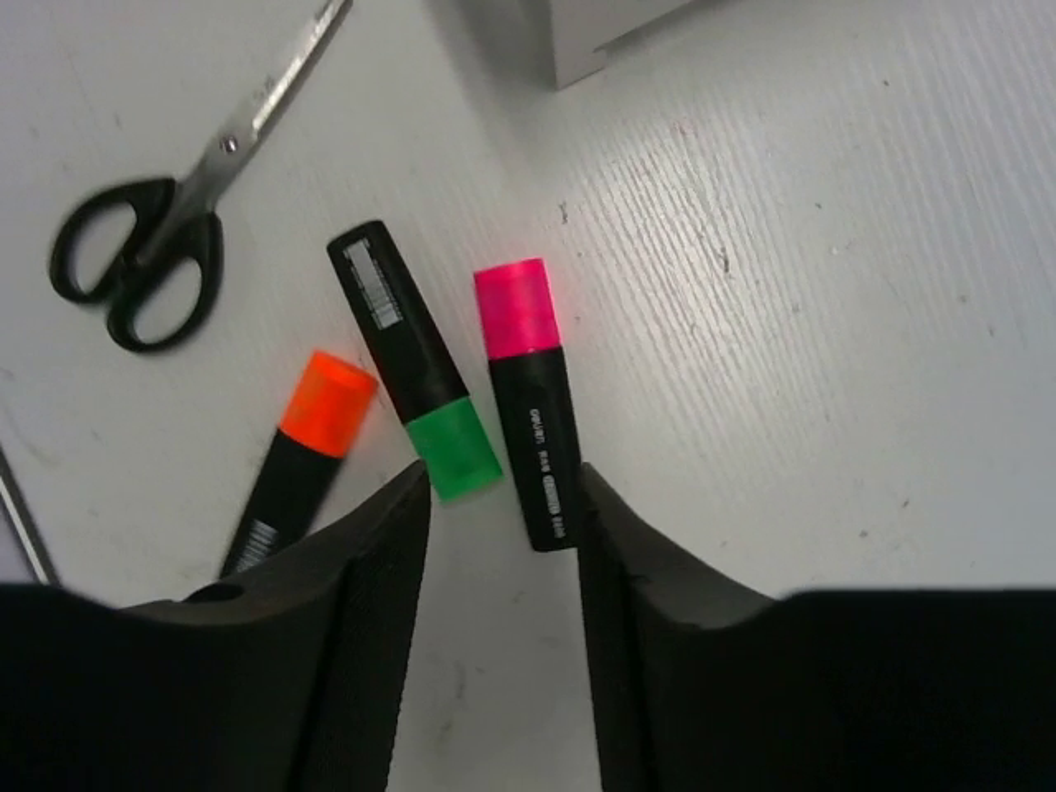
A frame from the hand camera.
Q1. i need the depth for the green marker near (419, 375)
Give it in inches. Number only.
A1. 9.2

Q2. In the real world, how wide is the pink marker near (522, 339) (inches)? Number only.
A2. 1.0

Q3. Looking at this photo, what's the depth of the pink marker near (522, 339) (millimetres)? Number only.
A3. 229

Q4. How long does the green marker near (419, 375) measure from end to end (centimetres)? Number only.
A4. 10.5

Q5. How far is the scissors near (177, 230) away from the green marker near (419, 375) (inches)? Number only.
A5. 4.4

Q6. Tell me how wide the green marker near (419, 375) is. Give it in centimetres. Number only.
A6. 2.7

